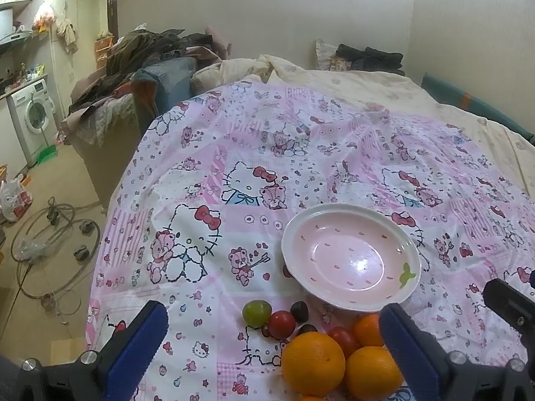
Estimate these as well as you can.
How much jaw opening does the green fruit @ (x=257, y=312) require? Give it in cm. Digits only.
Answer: 2.9
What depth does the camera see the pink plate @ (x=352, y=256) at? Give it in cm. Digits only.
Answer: 34.8
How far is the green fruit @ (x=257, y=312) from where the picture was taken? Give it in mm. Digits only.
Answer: 250
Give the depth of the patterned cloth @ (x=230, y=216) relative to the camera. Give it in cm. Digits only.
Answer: 36.1
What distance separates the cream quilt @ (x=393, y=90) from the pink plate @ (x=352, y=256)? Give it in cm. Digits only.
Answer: 119.1
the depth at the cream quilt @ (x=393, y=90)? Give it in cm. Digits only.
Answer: 106.4
